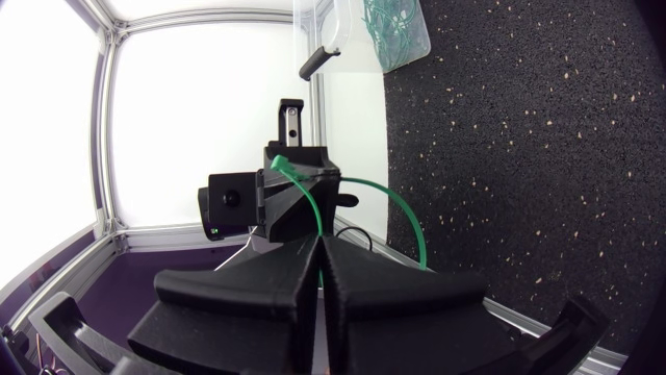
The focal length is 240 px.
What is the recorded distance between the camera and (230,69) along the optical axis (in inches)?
26.85

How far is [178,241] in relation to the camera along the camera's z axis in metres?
0.639

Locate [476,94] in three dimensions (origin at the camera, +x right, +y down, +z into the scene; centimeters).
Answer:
(20.2, -10.8, 25.3)

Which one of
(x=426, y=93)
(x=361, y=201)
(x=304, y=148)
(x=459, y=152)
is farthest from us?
(x=361, y=201)

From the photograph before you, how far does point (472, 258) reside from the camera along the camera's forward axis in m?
0.274

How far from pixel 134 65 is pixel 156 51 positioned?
0.302ft

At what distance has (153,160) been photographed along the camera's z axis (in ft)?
2.027

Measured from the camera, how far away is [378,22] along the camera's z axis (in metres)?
0.272

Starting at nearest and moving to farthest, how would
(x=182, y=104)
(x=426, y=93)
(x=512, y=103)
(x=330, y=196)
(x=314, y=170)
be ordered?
(x=314, y=170) < (x=330, y=196) < (x=512, y=103) < (x=426, y=93) < (x=182, y=104)

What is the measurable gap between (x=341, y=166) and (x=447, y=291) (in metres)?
0.652

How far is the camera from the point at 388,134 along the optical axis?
447 millimetres

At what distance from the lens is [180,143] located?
0.650 metres

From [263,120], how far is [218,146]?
172 millimetres

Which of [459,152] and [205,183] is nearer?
[459,152]

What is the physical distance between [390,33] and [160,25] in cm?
77.2

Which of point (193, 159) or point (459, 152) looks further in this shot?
point (193, 159)

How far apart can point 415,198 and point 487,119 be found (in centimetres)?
19.1

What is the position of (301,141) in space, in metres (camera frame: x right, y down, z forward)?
(-0.018, -0.029, 0.195)

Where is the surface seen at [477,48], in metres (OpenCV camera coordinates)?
(0.204, -0.169, 0.232)

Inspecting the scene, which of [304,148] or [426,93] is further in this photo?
[426,93]

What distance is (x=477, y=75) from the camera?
0.244 m

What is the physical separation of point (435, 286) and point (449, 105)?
33.0 cm

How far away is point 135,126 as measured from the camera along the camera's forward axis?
22.87 inches
